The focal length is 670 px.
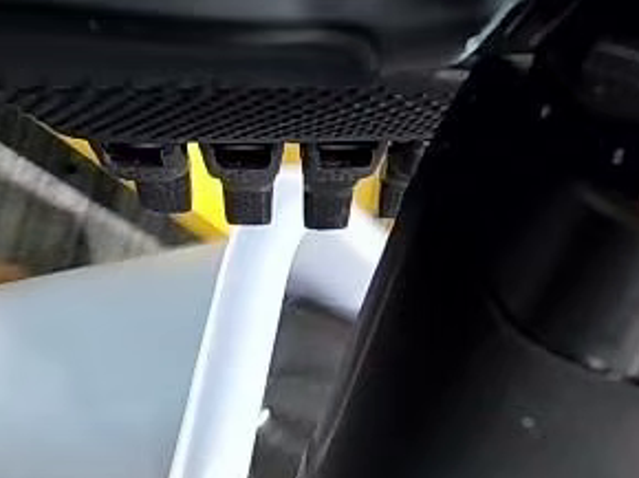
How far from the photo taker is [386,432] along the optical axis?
7.8 centimetres

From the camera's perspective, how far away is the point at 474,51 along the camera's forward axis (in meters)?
0.065

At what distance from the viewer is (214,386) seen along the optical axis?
263mm

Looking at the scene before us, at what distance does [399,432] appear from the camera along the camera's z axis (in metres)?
0.077

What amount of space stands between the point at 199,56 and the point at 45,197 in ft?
2.536

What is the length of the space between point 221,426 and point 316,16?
0.732 ft

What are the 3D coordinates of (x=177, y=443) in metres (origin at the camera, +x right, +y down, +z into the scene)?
(-0.057, 0.083, 0.263)

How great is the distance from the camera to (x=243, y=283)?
0.893 ft

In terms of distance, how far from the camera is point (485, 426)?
0.071m

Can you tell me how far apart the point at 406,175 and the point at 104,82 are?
75mm

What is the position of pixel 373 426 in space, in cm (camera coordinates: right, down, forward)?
(0.7, 2.3, 8.0)

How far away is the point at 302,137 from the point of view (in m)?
0.096

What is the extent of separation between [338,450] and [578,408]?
3.2cm

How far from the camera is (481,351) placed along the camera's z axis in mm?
68

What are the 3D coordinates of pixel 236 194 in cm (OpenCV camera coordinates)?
(-1.7, -0.9, 13.8)

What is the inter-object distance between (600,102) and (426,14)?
18 millimetres

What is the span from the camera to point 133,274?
32.9cm

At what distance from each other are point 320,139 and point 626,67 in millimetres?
45
